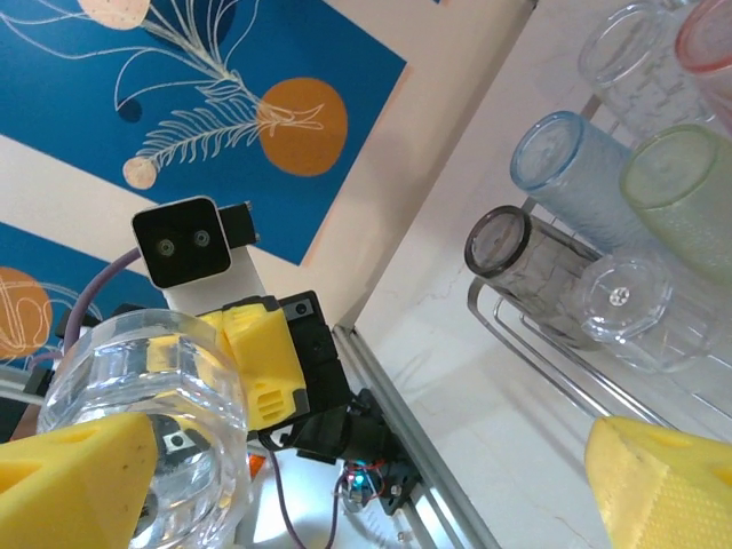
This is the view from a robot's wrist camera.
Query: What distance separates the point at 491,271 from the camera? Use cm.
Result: 33.0 centimetres from the camera.
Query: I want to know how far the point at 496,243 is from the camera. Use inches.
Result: Depth: 13.4 inches.
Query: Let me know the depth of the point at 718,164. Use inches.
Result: Approximately 10.1 inches.
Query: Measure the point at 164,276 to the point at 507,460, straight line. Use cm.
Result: Just about 38.3 centimetres.
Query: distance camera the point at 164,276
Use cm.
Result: That's 22.4 centimetres.
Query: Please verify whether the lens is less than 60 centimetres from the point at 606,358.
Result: yes
